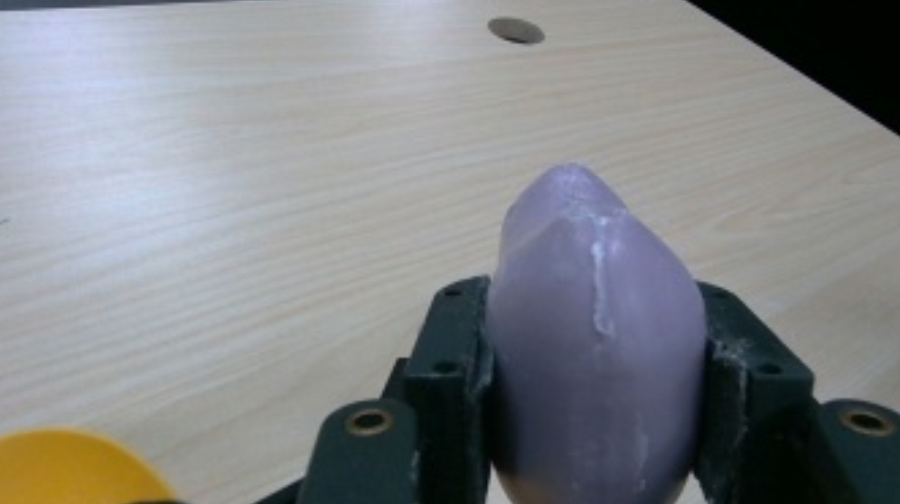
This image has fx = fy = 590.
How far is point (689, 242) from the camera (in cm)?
35.2
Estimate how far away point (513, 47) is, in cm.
48.5
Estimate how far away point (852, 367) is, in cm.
30.9
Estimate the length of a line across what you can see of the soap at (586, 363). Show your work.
Physical span ~ 2.9 cm
Edges: (497, 363), (700, 363)
Span in pixels = 700 - 497 = 203 px
